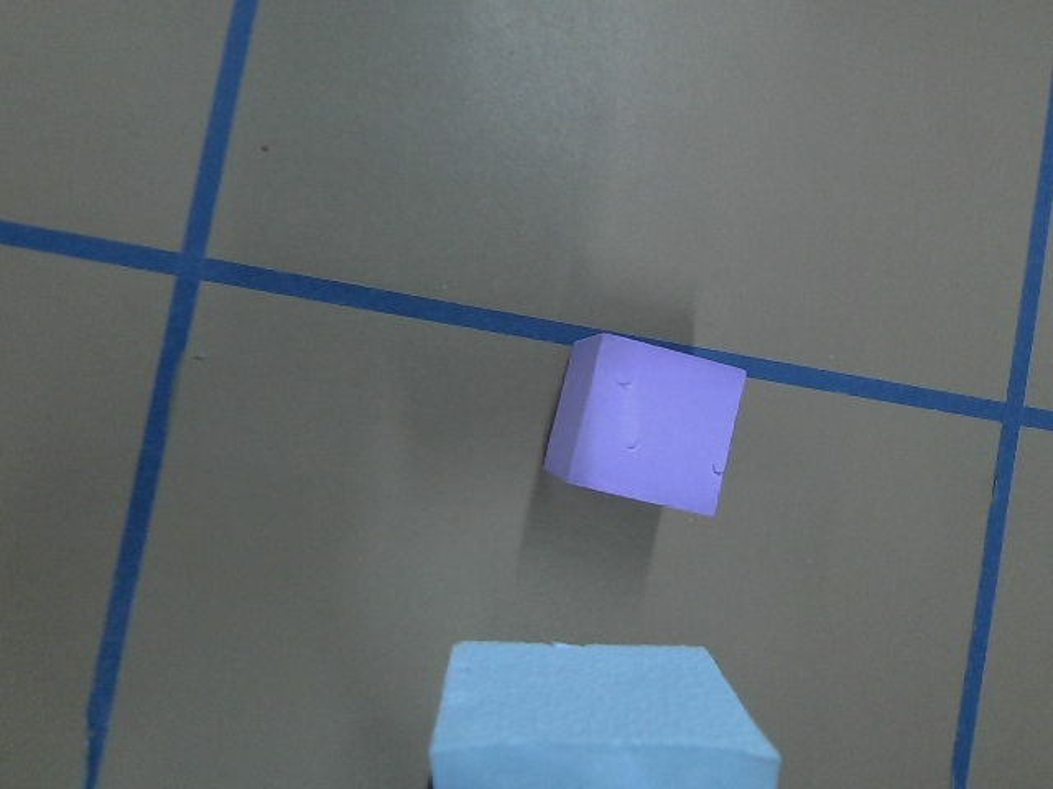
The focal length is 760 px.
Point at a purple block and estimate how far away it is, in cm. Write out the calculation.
Location: (645, 423)
Endpoints: (627, 496), (663, 348)
Apparent span = √((663 - 627)² + (496 - 348)²) = 152 px
Actual span ≈ 6.0 cm
Distance = focal length · actual span / apparent span = 760 · 6.0 / 152 = 30.0 cm
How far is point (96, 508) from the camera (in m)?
0.32
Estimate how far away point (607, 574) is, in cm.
35.5
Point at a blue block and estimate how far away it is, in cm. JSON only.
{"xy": [601, 720], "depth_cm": 13.2}
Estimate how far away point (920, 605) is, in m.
0.38
